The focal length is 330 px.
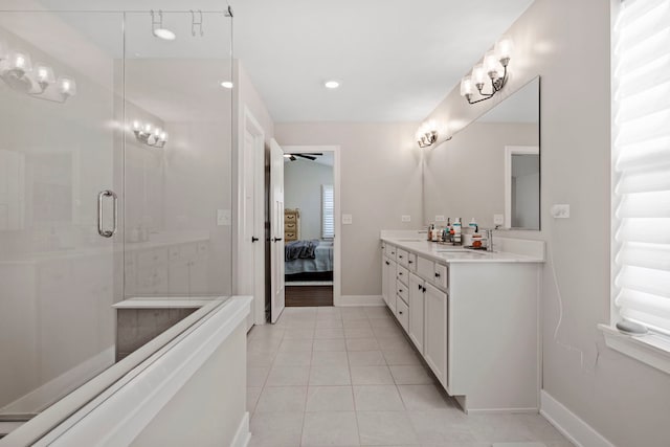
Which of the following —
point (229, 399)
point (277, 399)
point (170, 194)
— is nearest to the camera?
point (229, 399)

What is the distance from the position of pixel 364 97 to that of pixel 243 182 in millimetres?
1671

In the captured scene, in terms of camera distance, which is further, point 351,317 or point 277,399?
point 351,317

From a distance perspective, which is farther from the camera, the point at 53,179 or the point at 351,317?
the point at 351,317

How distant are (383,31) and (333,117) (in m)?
1.90

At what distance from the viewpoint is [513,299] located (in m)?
1.91

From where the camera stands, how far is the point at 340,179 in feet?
14.2

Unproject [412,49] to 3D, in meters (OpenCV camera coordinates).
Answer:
(0.62, -1.38, 2.59)

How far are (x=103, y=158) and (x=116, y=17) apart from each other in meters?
0.70

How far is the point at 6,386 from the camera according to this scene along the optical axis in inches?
38.7

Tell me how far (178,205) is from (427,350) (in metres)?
1.84

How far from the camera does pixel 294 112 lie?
4031mm

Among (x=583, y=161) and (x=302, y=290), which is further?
(x=302, y=290)

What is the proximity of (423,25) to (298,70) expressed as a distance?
1.16 m

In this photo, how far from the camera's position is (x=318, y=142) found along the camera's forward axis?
437cm

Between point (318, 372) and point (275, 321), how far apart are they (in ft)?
4.32

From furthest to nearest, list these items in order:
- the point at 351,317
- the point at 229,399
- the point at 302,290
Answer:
the point at 302,290 → the point at 351,317 → the point at 229,399

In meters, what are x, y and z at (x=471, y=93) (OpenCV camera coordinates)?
(1.14, -1.08, 2.72)

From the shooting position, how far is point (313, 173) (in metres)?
8.27

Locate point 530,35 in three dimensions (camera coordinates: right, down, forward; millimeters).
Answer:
(1230, -1187, 2059)

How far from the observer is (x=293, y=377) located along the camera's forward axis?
2.33m

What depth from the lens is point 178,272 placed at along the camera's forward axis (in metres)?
1.62

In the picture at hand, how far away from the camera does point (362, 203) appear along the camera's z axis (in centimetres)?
436
